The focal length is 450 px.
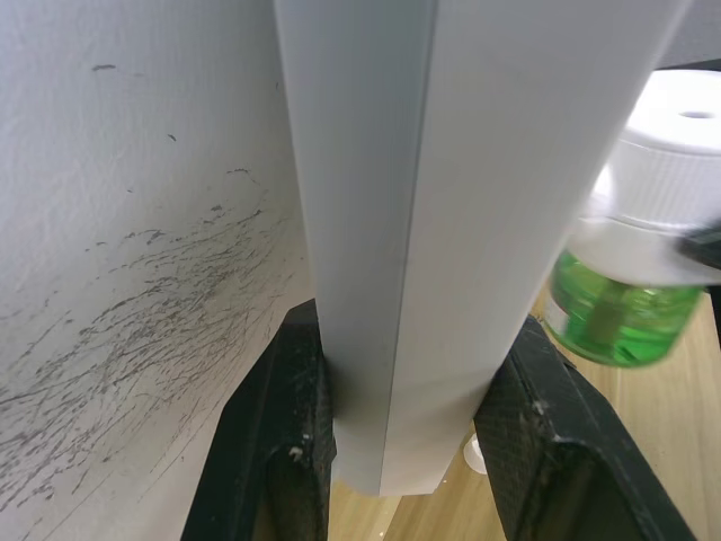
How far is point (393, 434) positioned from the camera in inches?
3.09

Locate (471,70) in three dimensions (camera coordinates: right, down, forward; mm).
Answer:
(10, -18, 40)

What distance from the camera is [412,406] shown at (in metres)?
0.071

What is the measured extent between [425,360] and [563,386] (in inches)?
0.79

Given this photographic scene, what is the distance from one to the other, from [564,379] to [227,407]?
0.159ft

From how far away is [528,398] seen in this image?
0.060 m

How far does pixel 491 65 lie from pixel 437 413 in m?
0.054

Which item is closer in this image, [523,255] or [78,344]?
[523,255]

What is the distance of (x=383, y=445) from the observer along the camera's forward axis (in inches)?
3.25

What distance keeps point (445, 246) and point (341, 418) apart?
0.042 metres

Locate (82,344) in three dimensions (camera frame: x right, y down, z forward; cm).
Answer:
(-6.2, 1.7, 10.0)

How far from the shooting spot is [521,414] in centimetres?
6.1

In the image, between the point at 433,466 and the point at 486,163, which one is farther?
the point at 433,466

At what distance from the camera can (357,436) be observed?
81 millimetres

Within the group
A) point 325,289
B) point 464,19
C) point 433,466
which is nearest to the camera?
point 464,19

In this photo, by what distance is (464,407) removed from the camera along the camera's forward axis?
7.3 cm

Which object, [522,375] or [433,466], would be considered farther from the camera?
[433,466]

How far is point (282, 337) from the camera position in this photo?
0.236 feet

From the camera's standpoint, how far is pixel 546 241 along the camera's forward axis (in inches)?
2.04

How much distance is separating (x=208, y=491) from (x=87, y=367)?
0.066 meters

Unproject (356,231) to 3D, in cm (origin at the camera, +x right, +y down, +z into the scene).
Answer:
(0.0, -0.4, 5.1)

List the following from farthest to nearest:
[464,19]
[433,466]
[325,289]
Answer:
[433,466], [325,289], [464,19]
